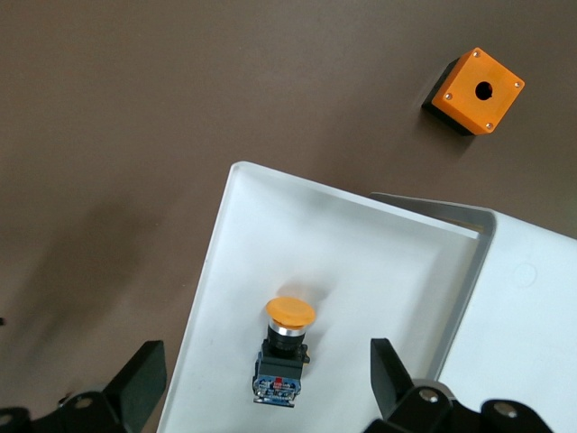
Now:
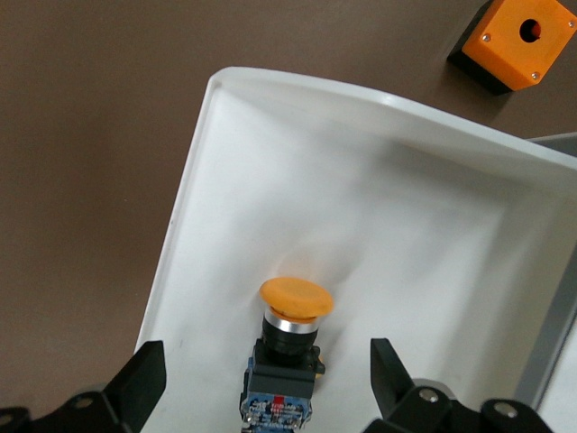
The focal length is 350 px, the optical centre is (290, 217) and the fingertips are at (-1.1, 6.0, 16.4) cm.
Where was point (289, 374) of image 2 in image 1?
[285, 363]
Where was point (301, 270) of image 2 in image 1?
[294, 292]
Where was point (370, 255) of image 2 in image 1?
[343, 282]
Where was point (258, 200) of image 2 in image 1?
[265, 245]
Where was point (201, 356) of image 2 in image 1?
[225, 351]
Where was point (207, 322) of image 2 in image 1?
[229, 328]
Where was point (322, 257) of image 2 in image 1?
[309, 283]
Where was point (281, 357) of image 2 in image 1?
[280, 352]
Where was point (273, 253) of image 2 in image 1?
[275, 281]
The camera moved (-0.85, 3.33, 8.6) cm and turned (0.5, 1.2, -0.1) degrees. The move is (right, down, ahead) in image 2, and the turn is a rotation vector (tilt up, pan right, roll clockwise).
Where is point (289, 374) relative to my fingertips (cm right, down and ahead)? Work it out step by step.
Match in image 1: (285, 363)
Lens distortion: small, but the point shifts too little to triangulate reliably
Depth by eye ≈ 17.4 cm
Right of the camera = (x − centre x) × depth / focal length = (289 − 290) × 17.4 / 350 = 0.0 cm
Down from the camera = (y − centre y) × depth / focal length = (374 − 217) × 17.4 / 350 = 7.8 cm
From the fingertips = (right, down, depth) − fingertips = (0.0, 7.8, 17.4) − (-1.1, 6.0, 16.4) = (1.1, 1.8, 1.0) cm
Between the fingers? no
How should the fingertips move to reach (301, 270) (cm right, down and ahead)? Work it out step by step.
Match in image 1: (294, 292)
Lens distortion: small
Without the rotation = (294, 292) rotated by (-0.5, -1.2, 0.1) degrees = (287, 295)
Parallax in y = 295 − 270 = 25 px
Pixels from centre = 295 − 217 = 78 px
Depth = (focal length × move down − pixels from centre × move ahead) / parallax = (350 × 3.33 − 78 × 8.6) / 25 = (1165.5 − 670.8) / 25 = 494.7 / 25 = 19.8 cm
Right of the camera = (x − centre x) × depth / focal length = (301 − 290) × 19.8 / 350 = 0.6 cm
Down from the camera = (y − centre y) × depth / focal length = (270 − 217) × 19.8 / 350 = 3.0 cm
From the fingertips = (right, down, depth) − fingertips = (0.6, 3.0, 19.8) − (-1.1, 6.0, 16.4) = (1.7, -3.0, 3.4) cm
Between the fingers? no
